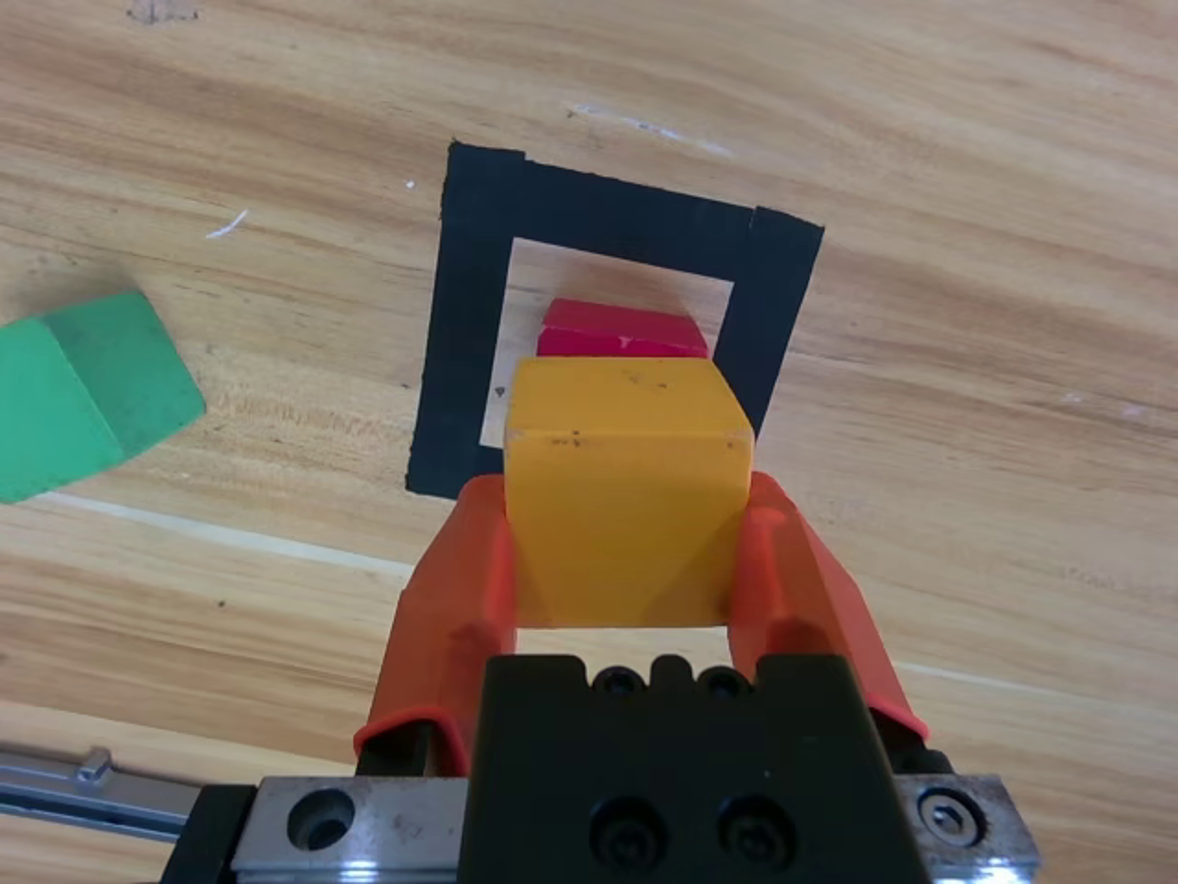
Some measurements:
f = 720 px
If the green cube at (96, 382) is towed to the left on screen, is it being pulled toward the yellow cube at (628, 452)?
A. yes
B. no
B
Trading the positions of the yellow cube at (628, 452) and the green cube at (96, 382), which of them, the yellow cube at (628, 452) or the green cube at (96, 382), moves to the left?
A. the yellow cube
B. the green cube
A
